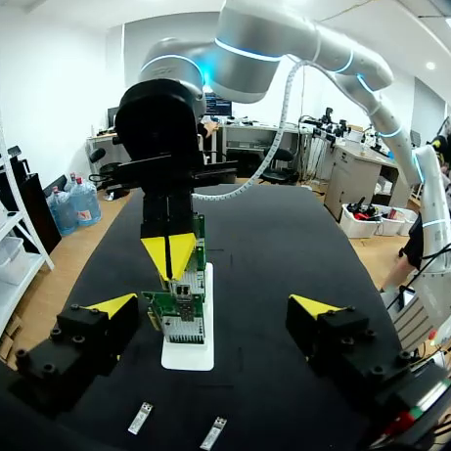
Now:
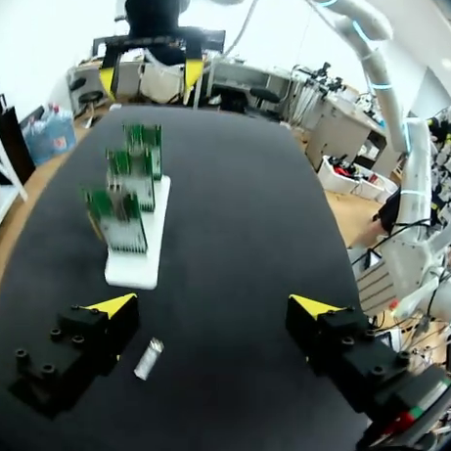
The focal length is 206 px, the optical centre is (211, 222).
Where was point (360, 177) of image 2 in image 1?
[380, 216]
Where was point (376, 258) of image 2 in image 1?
[409, 294]
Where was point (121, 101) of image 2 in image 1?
hidden
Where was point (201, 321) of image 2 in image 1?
[259, 394]
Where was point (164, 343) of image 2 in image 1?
[226, 417]
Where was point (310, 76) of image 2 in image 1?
[316, 125]
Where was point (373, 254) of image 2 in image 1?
[405, 291]
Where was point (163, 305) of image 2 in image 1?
[222, 384]
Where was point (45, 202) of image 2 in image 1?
[85, 285]
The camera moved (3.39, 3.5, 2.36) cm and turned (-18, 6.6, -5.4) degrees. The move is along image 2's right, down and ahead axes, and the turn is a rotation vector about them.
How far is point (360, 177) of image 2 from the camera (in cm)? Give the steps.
Match in image 1: (380, 216)
Lens distortion: too large to triangulate
Depth ≈ 163.8 cm
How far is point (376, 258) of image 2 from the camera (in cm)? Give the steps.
Match in image 1: (409, 294)
Lens distortion: too large to triangulate
Depth ≈ 88.2 cm
